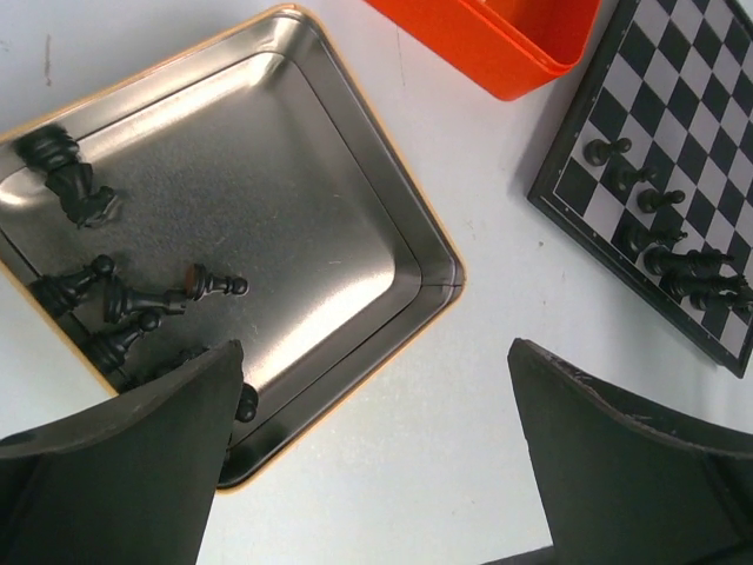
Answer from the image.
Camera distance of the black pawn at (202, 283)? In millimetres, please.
239
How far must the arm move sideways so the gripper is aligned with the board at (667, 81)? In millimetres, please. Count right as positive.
256
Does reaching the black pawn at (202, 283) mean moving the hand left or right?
left
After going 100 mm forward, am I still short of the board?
yes
